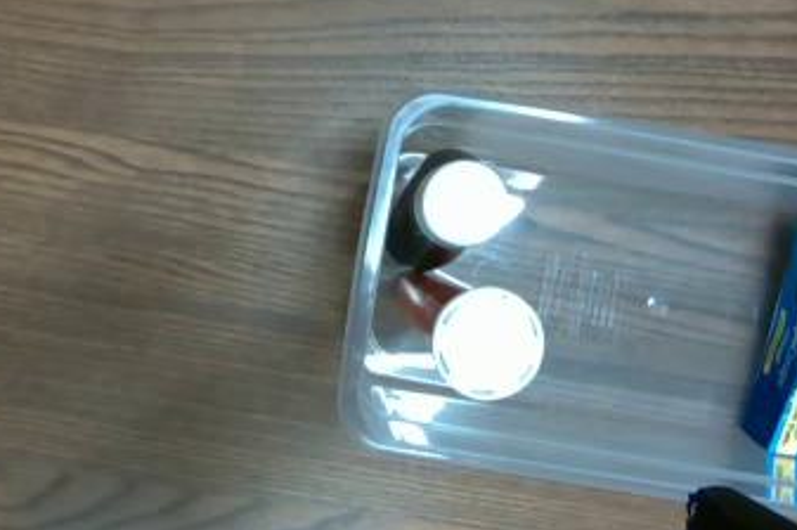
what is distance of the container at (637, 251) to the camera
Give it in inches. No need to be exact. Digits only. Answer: 15
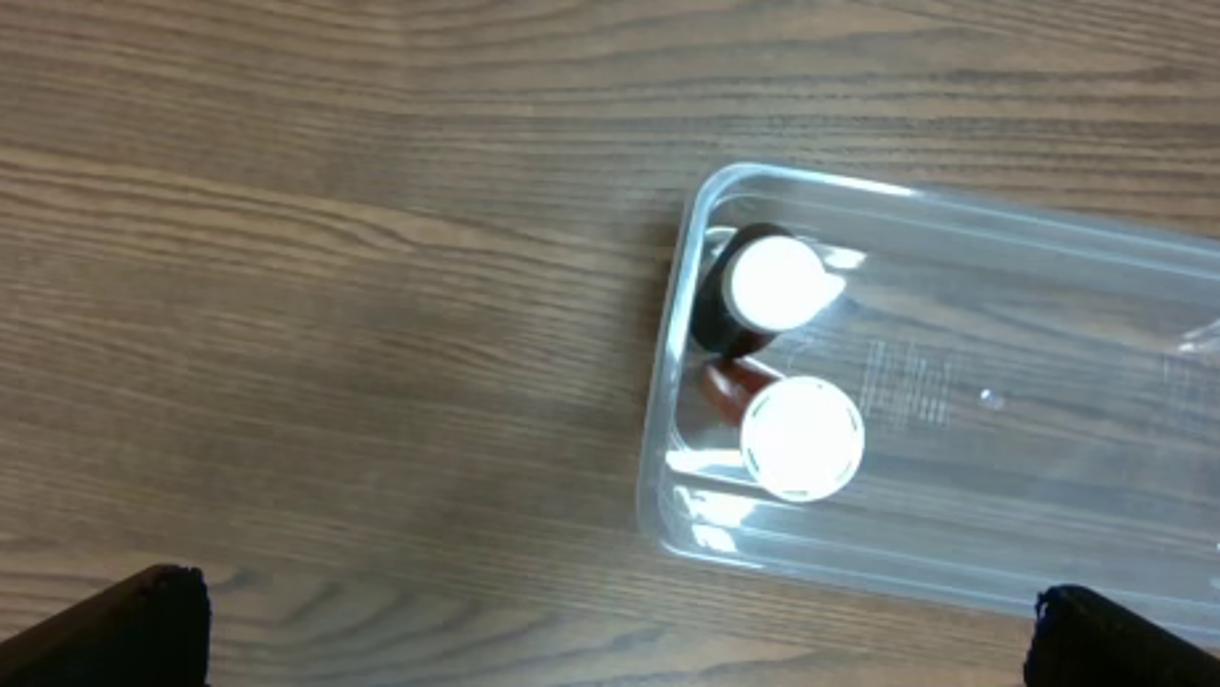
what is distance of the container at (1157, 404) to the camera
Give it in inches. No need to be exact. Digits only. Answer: 15
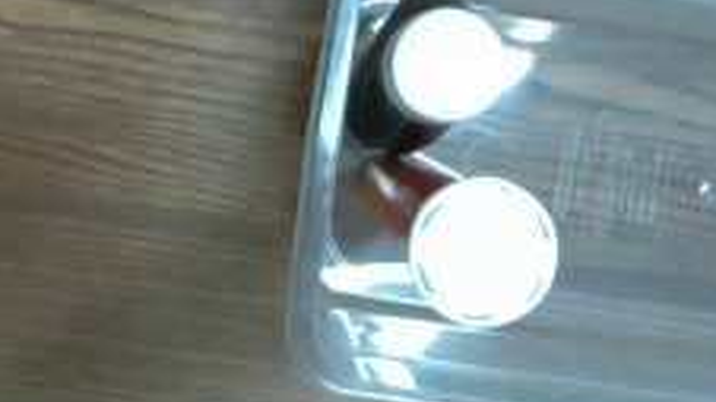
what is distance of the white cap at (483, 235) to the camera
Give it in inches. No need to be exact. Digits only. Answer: 9
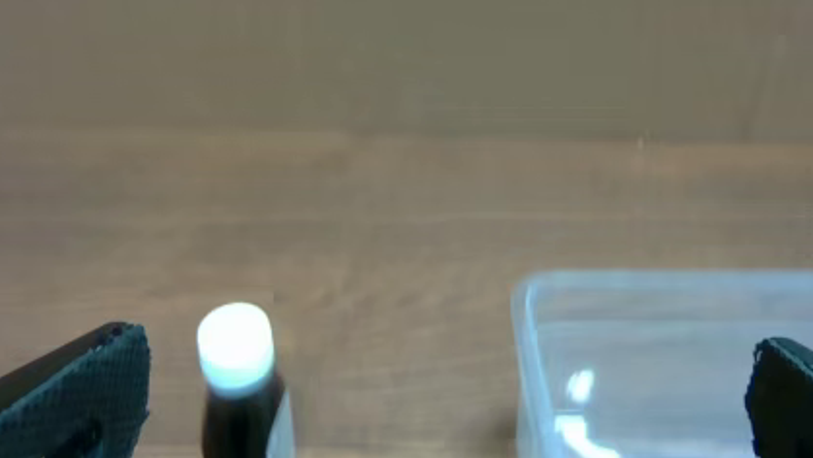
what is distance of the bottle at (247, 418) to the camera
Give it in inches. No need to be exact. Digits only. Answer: 10
